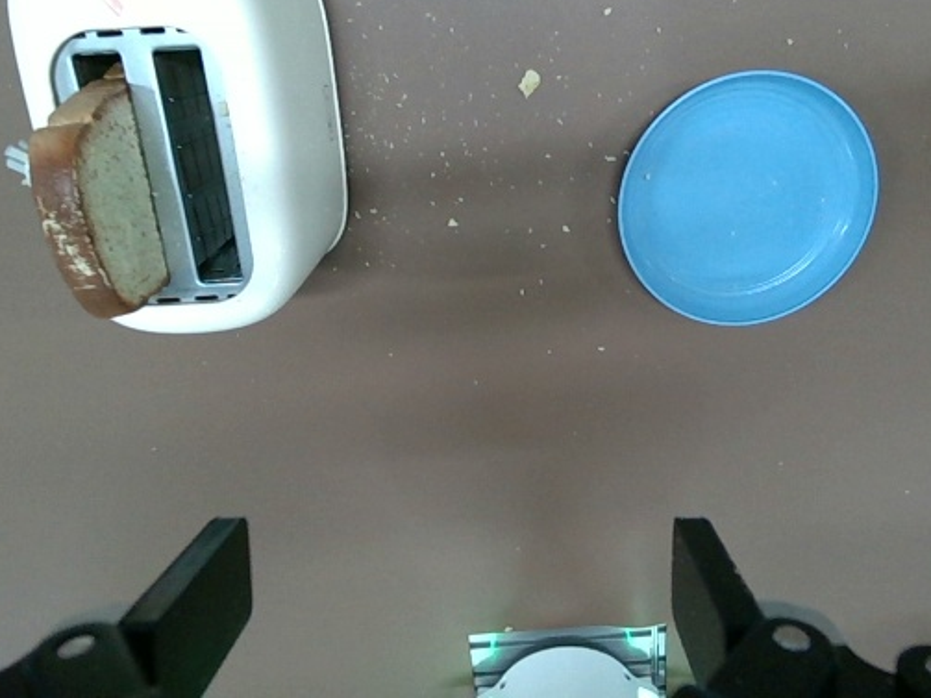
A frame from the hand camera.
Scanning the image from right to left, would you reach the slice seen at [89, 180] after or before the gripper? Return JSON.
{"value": "after"}
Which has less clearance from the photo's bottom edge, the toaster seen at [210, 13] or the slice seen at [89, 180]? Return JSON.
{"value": "the slice"}
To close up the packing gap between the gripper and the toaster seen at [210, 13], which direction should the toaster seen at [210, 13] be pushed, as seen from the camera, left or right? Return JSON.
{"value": "right"}
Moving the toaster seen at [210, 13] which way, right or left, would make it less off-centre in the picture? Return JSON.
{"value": "right"}
